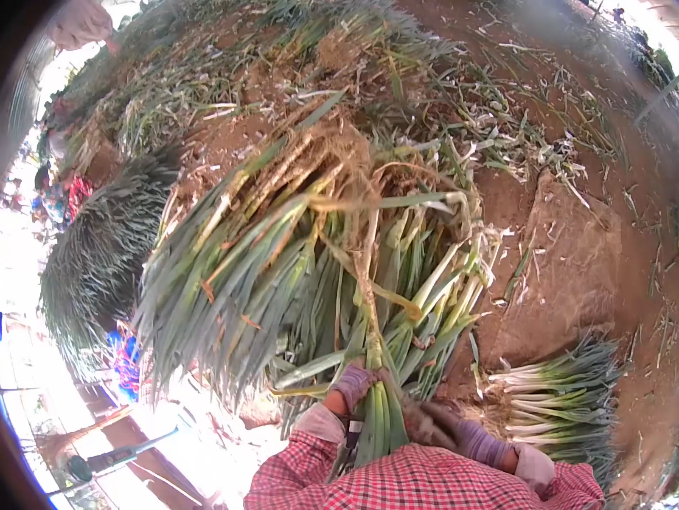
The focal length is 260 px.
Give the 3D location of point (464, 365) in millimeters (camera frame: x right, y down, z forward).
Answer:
(628, 567, 1135)

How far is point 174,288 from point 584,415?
6.009 ft

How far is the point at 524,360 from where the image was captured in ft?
3.558

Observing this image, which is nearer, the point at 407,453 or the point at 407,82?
the point at 407,453

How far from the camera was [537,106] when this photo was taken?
56.71 inches

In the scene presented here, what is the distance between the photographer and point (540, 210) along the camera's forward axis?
1.243 meters

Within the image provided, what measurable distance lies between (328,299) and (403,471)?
0.517 meters

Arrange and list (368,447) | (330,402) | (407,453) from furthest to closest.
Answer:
(330,402)
(368,447)
(407,453)

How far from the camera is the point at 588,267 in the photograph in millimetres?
1121

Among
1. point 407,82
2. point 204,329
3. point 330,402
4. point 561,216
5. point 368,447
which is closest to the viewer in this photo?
point 368,447

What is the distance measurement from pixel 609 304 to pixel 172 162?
336.9 cm

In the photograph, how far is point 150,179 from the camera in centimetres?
162.3

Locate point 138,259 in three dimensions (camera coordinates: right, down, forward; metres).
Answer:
(-1.568, 0.020, 1.570)

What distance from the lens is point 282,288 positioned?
2.321 ft

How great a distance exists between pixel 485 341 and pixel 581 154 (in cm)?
178.5

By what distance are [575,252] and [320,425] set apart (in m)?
1.758

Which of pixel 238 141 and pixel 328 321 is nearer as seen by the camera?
pixel 328 321

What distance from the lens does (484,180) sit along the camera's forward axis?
4.473ft

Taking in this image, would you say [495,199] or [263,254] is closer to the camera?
[263,254]

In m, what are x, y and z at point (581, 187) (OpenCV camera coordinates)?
(1.768, -0.528, 1.255)

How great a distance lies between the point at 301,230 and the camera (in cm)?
74.5

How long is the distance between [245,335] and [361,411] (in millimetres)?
401

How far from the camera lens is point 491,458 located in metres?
0.249
